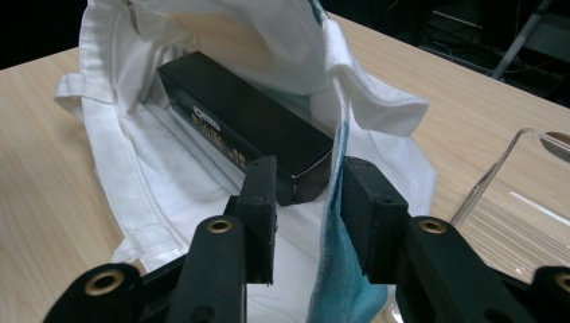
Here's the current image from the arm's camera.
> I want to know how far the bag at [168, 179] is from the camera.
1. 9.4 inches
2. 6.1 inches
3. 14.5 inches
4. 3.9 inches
1. 9.4 inches
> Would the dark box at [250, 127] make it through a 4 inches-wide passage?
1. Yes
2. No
1. Yes
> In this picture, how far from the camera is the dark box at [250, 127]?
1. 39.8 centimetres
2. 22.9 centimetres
2. 22.9 centimetres
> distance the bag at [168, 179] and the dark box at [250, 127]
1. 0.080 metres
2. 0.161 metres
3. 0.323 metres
1. 0.080 metres
